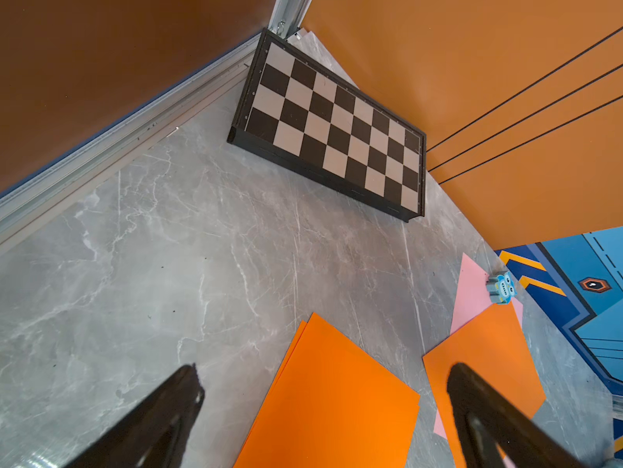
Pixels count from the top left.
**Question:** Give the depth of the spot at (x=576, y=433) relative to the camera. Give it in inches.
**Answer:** 21 inches.

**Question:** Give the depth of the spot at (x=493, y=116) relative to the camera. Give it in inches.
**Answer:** 16 inches.

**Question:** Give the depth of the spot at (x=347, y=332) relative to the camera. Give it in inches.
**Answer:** 14 inches.

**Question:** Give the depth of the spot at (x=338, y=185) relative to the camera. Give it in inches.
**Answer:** 15 inches.

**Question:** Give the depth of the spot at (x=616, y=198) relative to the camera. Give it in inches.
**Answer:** 15 inches.

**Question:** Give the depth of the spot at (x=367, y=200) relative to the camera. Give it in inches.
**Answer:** 16 inches.

